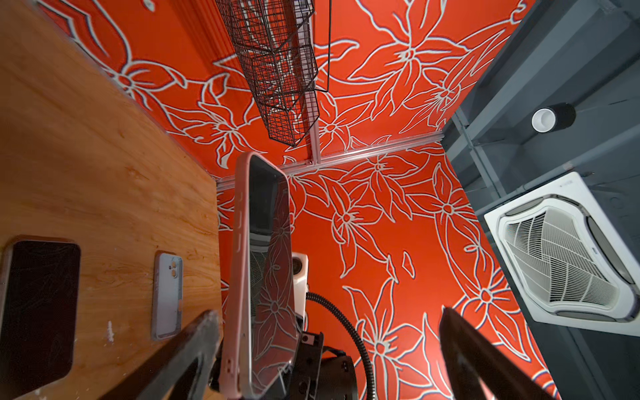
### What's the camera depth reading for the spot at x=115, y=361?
It's roughly 33.2 cm from the lens.

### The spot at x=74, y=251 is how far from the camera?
Estimated at 29.7 cm.

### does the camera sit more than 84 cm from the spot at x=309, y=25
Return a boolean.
False

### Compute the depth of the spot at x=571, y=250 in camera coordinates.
157.7 cm from the camera.

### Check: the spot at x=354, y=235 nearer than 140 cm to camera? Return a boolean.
True

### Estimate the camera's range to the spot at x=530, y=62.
It's roughly 188.5 cm from the lens.

